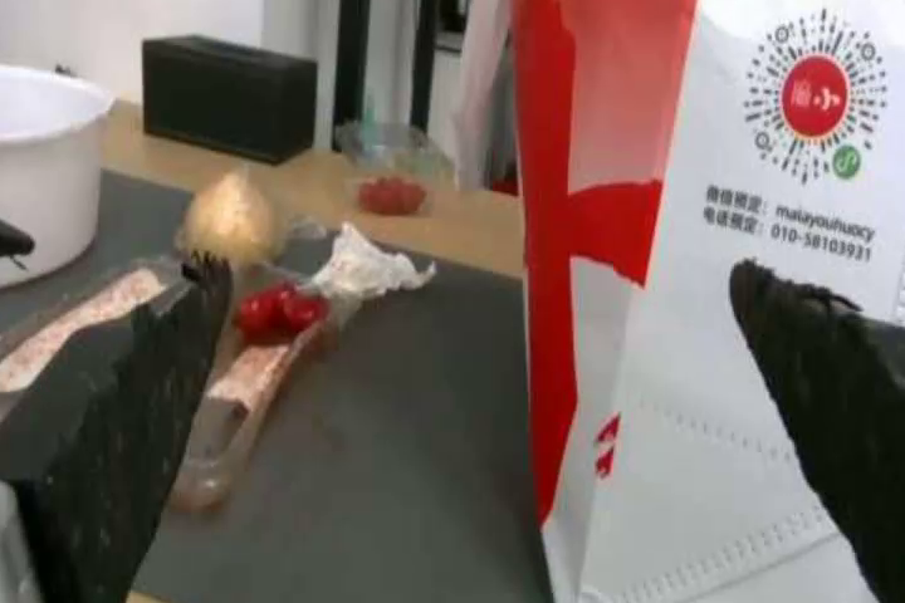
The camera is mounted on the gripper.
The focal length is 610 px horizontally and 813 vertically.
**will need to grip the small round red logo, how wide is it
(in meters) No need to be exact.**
0.02 metres

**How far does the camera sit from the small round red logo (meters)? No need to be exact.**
0.22 metres

